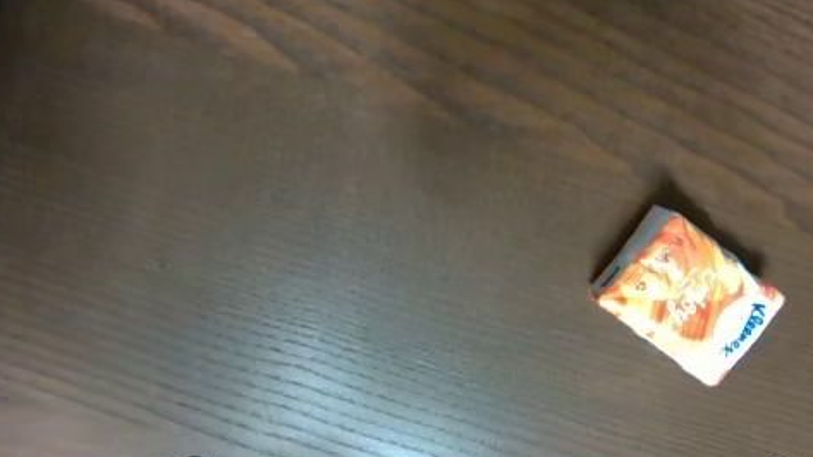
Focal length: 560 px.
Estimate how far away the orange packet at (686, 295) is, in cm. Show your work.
Real span ≈ 7.4 cm
Opposite edges: (624, 248), (751, 345)
Span in the image = √((751 − 624)² + (345 − 248)²) = 160 px
Depth = focal length × real span ÷ span in the image = 560 × 7.4 ÷ 160 = 25.9 cm
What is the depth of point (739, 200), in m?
0.273
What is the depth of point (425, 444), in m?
0.282
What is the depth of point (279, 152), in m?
0.253
